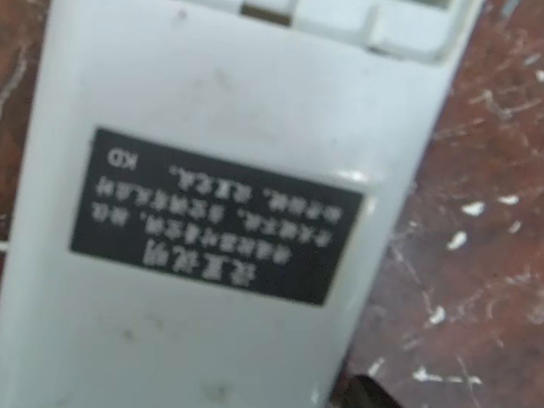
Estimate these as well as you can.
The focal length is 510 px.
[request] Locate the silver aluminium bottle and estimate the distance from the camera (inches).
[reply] not in frame
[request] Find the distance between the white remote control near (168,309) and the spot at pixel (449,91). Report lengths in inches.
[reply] 2.2 inches
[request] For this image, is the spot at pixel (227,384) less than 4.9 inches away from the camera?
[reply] yes
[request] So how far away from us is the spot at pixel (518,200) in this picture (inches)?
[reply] 4.1 inches
